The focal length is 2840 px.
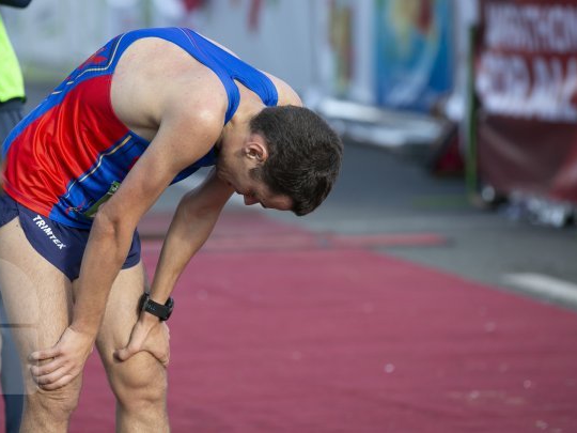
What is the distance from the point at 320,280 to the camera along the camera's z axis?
17301 mm

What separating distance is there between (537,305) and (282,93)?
856cm

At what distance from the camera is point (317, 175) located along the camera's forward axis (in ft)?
22.4

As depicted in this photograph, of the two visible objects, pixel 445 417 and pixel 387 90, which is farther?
pixel 387 90

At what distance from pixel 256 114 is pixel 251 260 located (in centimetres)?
1213

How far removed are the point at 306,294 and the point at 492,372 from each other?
4.00 meters

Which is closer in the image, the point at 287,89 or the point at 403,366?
the point at 287,89

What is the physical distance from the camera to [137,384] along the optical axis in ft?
25.8

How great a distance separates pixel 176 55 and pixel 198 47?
120mm

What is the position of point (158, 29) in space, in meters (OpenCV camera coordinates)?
(-0.34, -0.49, 7.38)

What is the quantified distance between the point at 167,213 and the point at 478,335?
9654 mm

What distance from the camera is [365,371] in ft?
41.1

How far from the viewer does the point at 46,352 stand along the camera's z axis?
7.23m

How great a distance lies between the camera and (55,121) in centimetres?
753

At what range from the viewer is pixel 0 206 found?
24.8ft

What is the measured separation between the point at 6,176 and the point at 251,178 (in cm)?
98

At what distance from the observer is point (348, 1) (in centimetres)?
3720

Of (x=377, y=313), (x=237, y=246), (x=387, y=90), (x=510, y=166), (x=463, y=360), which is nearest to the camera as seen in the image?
(x=463, y=360)

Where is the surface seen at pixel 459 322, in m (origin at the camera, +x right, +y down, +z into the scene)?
(0.89, 0.55, 14.78)

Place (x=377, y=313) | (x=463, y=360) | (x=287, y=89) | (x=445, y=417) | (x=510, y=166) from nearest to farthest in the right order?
(x=287, y=89) < (x=445, y=417) < (x=463, y=360) < (x=377, y=313) < (x=510, y=166)

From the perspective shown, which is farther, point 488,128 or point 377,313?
point 488,128

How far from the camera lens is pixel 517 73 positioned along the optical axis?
2312 cm

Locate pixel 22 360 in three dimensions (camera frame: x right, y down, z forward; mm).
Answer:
(-691, 375, 7382)
